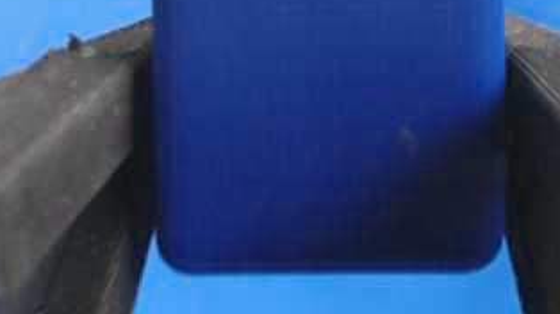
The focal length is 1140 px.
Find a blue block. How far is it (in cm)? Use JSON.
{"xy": [327, 86], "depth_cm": 13.7}
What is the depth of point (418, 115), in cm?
13.7
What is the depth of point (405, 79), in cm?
13.7
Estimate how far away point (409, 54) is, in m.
0.137
